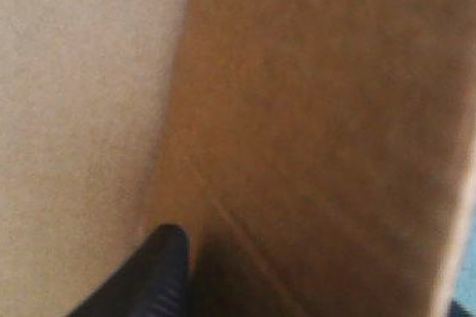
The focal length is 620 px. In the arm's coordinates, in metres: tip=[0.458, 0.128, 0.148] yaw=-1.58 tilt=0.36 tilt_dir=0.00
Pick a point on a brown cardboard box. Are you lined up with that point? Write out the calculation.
Brown cardboard box: at (19, 61)
Where the gripper would land: (268, 218)
Gap right in the image ≈ -0.069 m
Gap up in the image ≈ 0.043 m
Image right, in the arm's axes = (cos(yaw), sin(yaw)) = (cos(-1.58), sin(-1.58)) = (-0.009, -1.000)
Image up, in the arm's axes = (-sin(yaw), cos(yaw)) = (1.000, -0.009)
Move = gap right * image right + gap up * image up = -0.069 * (-0.009, -1.000) + 0.043 * (1.000, -0.009) = (0.044, 0.069) m
Goal = tip + move = (0.458, 0.128) + (0.044, 0.069) = (0.502, 0.197) m
Length of the move = sqrt(0.044^2 + 0.069^2) = 0.082 m
Lined up (within 0.02 m)? 0.082 >= 0.02, so no
